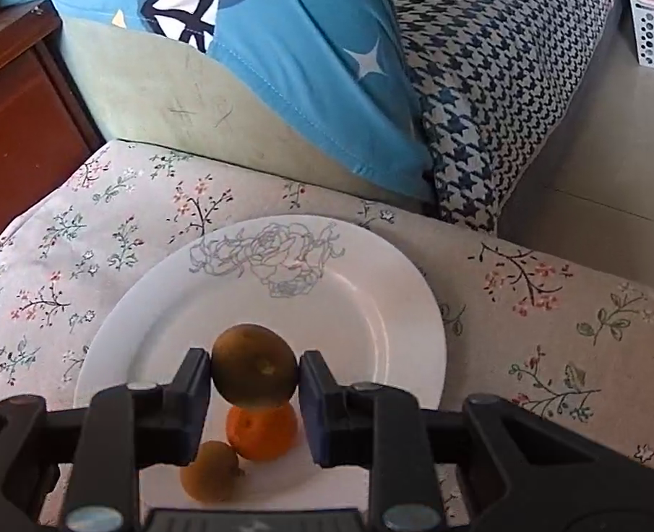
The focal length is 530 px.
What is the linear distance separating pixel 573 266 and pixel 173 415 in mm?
241

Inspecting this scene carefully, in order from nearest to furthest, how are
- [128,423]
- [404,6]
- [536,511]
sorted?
[536,511]
[128,423]
[404,6]

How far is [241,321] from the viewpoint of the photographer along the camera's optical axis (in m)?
0.30

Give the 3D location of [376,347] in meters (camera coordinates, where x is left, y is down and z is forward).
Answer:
(-0.025, 0.040, 0.265)

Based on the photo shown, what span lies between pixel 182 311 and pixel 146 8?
0.665 feet

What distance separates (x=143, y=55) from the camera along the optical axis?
0.36 meters

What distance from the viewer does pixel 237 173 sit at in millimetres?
384

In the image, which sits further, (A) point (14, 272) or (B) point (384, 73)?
(A) point (14, 272)

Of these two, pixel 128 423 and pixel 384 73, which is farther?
pixel 384 73

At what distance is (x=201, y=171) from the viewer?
1.305ft

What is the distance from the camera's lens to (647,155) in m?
0.78

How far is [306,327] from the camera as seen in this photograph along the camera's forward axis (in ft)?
0.94

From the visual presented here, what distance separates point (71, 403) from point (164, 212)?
161 mm

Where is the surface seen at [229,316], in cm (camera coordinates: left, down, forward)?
(5.6, 2.9, 30.5)

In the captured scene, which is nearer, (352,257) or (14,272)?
(352,257)

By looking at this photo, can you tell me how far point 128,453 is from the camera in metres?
0.07

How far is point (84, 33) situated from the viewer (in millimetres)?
384

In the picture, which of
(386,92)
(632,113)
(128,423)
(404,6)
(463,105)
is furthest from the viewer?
(632,113)

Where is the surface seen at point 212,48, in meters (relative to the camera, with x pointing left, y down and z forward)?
(0.068, -0.132, 0.303)

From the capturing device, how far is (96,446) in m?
0.07

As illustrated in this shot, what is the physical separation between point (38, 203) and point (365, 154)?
31.8 cm

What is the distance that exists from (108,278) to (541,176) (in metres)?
0.67

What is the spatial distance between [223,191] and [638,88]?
92.0 centimetres
